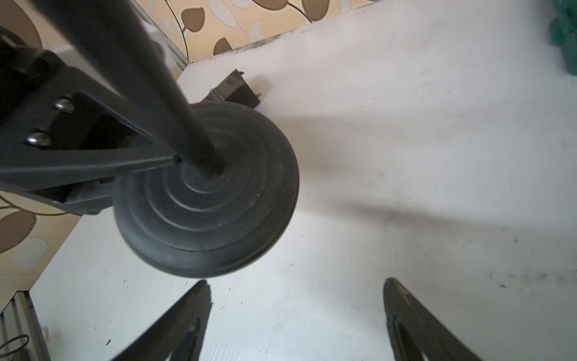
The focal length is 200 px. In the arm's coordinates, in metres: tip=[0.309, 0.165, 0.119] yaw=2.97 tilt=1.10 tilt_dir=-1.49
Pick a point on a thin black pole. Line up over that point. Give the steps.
Thin black pole: pixel (101, 25)
Where the gripper would land: (348, 306)
Error right in the picture ≈ 0.001 m
Error up in the picture ≈ 0.038 m
Picture right, in the arm's axes = (cos(yaw), sin(yaw)) = (cos(2.97), sin(2.97)) = (-0.985, 0.171)
Picture up, in the arm's axes = (-sin(yaw), cos(yaw)) = (-0.171, -0.985)
Move = error right × picture right + error up × picture up = 0.001 × (-0.985, 0.171) + 0.038 × (-0.171, -0.985) = (-0.007, -0.037) m
New position = tip + move = (0.309, 0.165) + (-0.007, -0.037) = (0.302, 0.128) m
Length of the move = √((-0.007)² + (-0.037)²) = 0.038 m
Lined up to begin with (within 0.02 m)? 0.038 ≥ 0.02, so no
